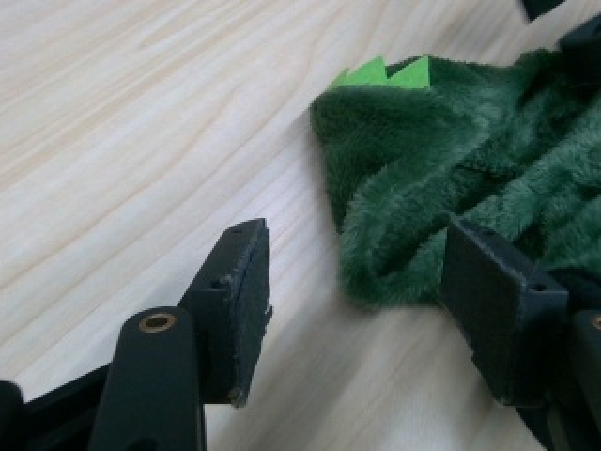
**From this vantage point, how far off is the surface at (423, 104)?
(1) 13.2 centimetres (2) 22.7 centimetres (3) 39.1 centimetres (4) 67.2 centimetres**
(1)

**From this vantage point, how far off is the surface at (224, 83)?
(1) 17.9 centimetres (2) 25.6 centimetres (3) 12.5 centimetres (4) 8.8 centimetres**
(1)

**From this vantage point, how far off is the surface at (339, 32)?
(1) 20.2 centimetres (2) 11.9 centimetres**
(1)

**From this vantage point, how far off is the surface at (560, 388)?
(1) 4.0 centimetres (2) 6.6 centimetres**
(2)

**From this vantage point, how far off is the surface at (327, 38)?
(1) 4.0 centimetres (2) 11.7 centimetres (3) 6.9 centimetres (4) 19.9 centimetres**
(4)

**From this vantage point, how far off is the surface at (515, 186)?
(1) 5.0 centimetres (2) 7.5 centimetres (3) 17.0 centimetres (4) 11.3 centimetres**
(4)

